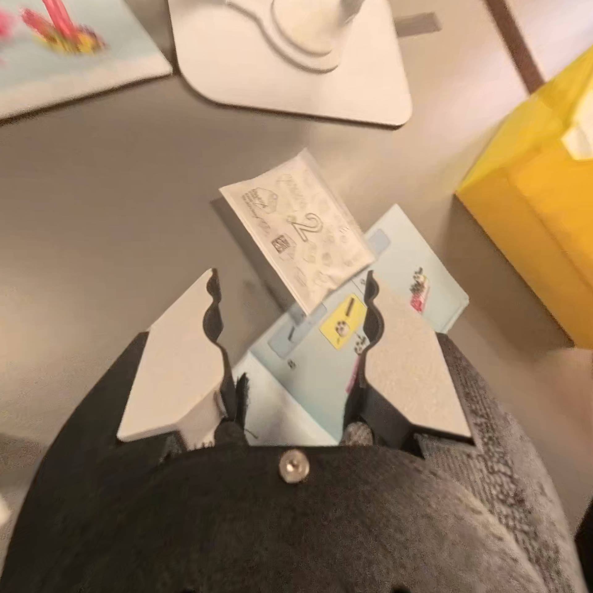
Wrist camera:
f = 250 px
Q: Camera-to-spot at [271, 486] range? A rough figure will do.
A: 5 cm
Q: What's the distance to the spot at [496, 557] from the camera position? A rough figure will do.
A: 4 cm
Q: the depth at the spot at [542, 450]? A rough figure will do.
A: 28 cm
Q: distance from camera to the spot at [152, 345]? A rough figure will do.
A: 8 cm
Q: Which is closer to the camera if you compare the spot at [336, 111] and the spot at [52, 108]?
A: the spot at [52, 108]
Q: Can you tell how far the spot at [331, 412] is from the camera? A rough figure will do.
A: 19 cm
